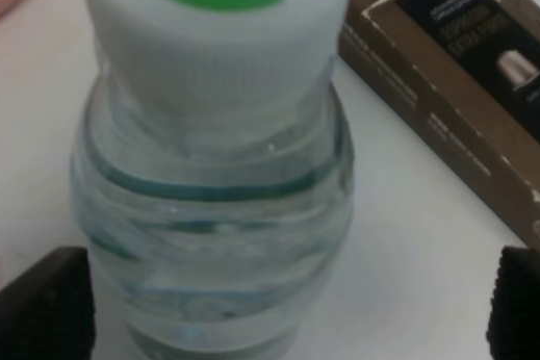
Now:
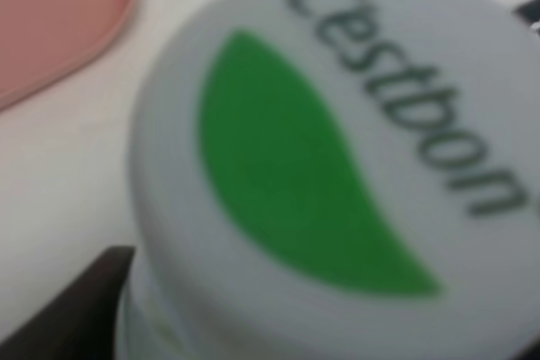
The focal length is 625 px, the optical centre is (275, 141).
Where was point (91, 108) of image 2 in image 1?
[7, 53]
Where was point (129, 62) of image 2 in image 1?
[40, 10]
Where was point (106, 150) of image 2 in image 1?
[25, 88]
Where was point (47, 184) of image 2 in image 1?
out of view
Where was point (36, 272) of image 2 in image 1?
out of view
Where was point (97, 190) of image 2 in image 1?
[20, 123]
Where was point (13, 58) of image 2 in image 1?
out of view
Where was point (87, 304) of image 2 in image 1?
on the gripper
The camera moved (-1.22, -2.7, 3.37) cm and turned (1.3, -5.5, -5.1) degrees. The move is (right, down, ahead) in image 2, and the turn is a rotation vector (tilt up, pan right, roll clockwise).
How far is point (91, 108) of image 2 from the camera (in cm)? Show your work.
Same point in image 1: (7, 53)
Lens distortion: small
Without the rotation = (7, 53) rotated by (-1.3, 5.5, 5.1) degrees = (84, 50)
Parallax in y = 50 - 108 = -58 px
Pixels from centre = 50 - 141 = -91 px
Depth = (focal length * move down - pixels from centre * move ahead) / parallax = (625 * (-2.7) - (-91) * 3.37) / (-58) = (-1687.5 - (-306.67)) / (-58) = -1380.83 / (-58) = 23.8 cm
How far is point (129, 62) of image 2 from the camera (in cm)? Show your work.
Same point in image 1: (40, 10)
Lens distortion: small
Without the rotation = (40, 10) rotated by (-1.3, 5.5, 5.1) degrees = (119, 11)
Parallax in y = 11 - 62 = -51 px
Pixels from centre = 11 - 141 = -130 px
Depth = (focal length * move down - pixels from centre * move ahead) / parallax = (625 * (-2.7) - (-130) * 3.37) / (-51) = (-1687.5 - (-438.1)) / (-51) = -1249.4 / (-51) = 24.5 cm
